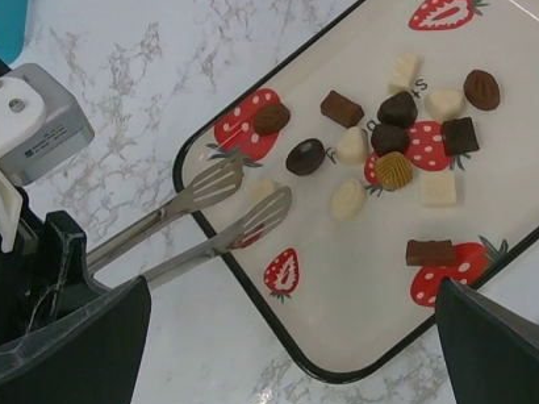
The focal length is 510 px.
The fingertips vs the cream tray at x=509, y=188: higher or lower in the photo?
lower
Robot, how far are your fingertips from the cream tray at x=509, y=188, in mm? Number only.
306
